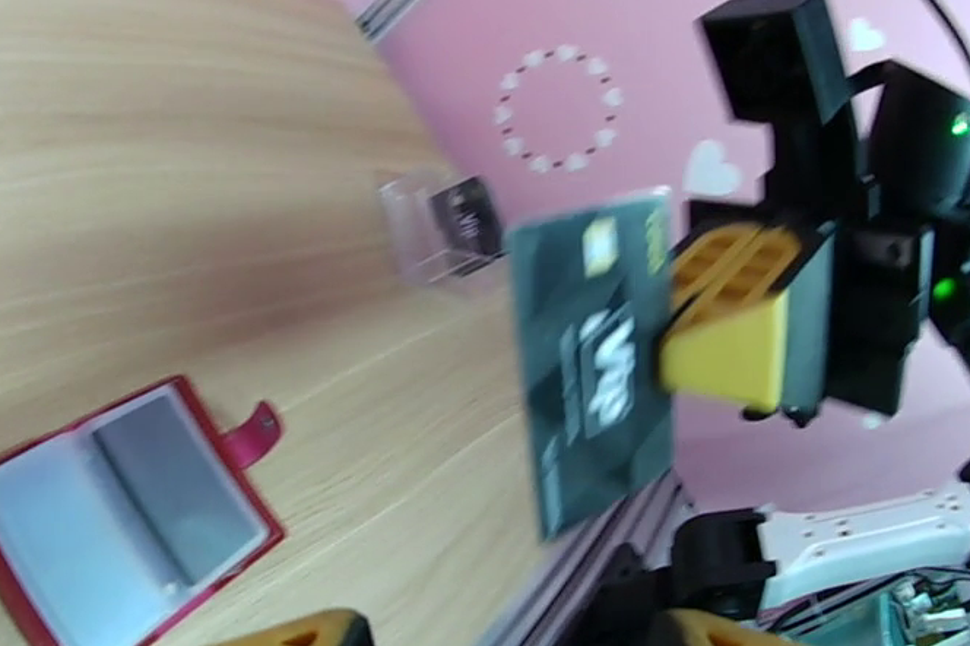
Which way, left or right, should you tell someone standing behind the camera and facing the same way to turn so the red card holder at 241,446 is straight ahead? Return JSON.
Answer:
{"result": "left"}
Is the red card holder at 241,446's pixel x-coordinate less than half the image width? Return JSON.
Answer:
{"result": "yes"}
